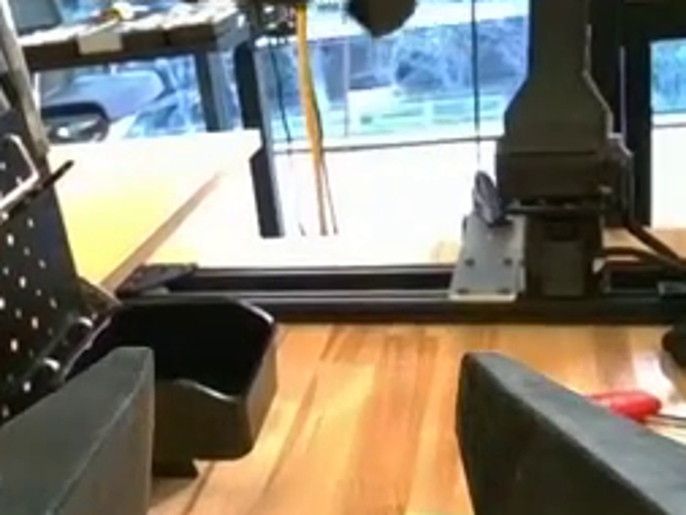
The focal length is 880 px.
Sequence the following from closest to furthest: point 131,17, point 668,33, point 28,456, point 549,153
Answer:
point 28,456, point 549,153, point 668,33, point 131,17

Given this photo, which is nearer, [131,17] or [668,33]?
[668,33]

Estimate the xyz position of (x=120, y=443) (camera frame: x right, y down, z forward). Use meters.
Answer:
(-0.022, 0.018, 0.084)

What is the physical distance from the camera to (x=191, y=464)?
22.09 inches

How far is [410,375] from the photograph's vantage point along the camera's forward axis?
2.137 ft

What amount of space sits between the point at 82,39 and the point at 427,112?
1.786 metres

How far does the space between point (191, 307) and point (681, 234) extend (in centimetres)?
46.2

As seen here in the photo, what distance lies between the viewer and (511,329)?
699 millimetres

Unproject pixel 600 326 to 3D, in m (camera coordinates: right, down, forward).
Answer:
(0.187, 0.051, 0.690)

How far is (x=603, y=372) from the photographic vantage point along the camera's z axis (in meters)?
0.631

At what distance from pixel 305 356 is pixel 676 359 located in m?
0.261

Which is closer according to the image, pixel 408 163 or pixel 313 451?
pixel 313 451

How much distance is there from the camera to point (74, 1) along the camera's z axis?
3.311m

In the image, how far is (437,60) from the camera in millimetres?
3462

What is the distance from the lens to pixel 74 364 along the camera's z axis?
0.513m

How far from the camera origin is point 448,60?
136.11 inches

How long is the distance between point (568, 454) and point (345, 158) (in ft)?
11.344
